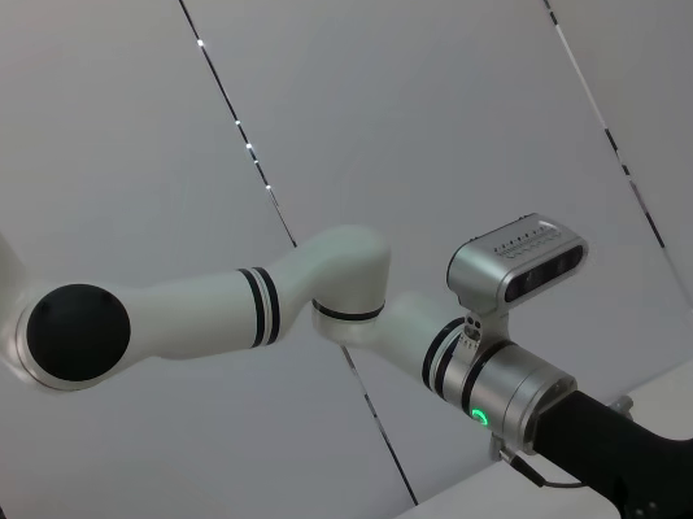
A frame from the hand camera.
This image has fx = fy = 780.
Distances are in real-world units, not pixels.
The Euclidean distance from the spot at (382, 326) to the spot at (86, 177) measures 0.48 m.
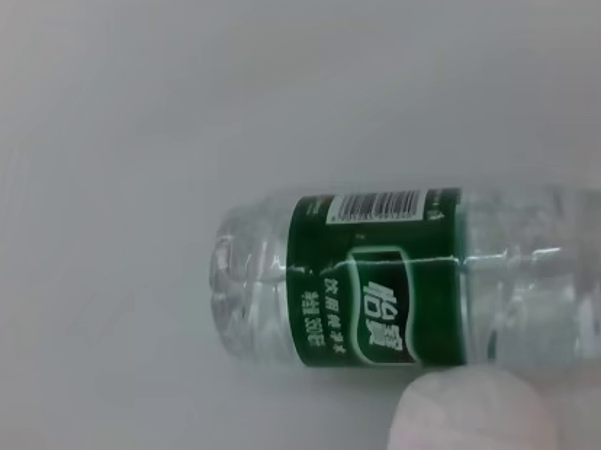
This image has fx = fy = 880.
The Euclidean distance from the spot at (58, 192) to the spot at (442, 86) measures 0.17 m.
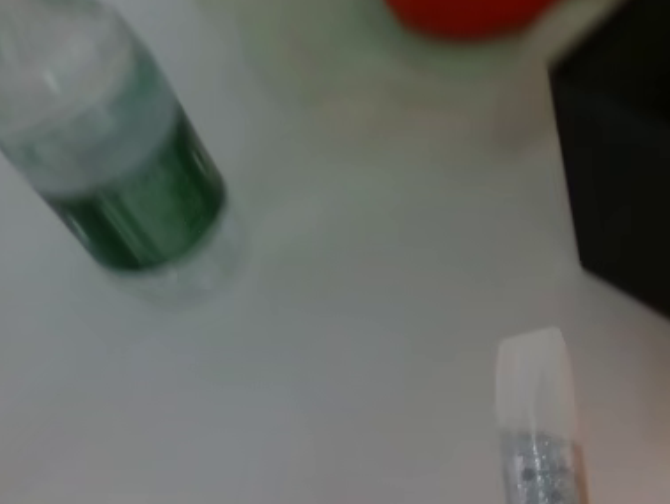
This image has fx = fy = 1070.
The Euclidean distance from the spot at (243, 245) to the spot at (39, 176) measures 0.10 m.
